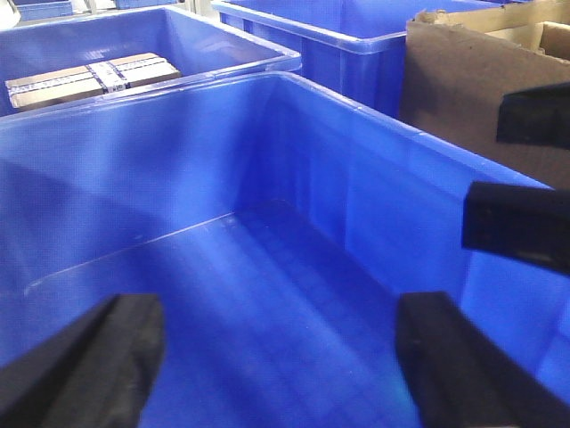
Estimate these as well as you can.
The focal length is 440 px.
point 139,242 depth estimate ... 48 cm.
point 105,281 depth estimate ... 45 cm.
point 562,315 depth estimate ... 26 cm.
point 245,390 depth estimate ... 34 cm.
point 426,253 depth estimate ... 35 cm.
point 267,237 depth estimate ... 48 cm.
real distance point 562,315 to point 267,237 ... 28 cm.
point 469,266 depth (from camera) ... 31 cm.
